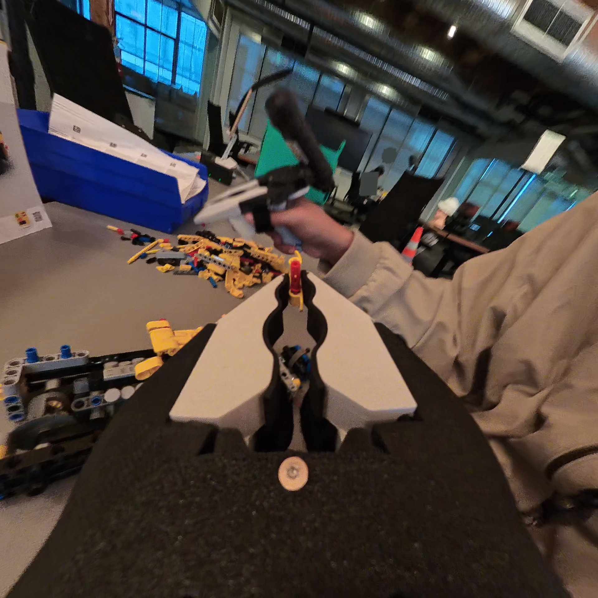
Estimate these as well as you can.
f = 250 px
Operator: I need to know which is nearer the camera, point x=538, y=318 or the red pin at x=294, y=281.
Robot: The red pin at x=294, y=281.
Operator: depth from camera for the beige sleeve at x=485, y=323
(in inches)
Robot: 12.9 inches.
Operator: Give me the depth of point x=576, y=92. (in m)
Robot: 2.928 meters.
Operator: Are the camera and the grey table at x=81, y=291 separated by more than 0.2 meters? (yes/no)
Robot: Yes.
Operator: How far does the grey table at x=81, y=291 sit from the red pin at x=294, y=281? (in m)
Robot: 0.270 meters.
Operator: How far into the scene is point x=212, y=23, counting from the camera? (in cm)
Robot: 496.2 centimeters.
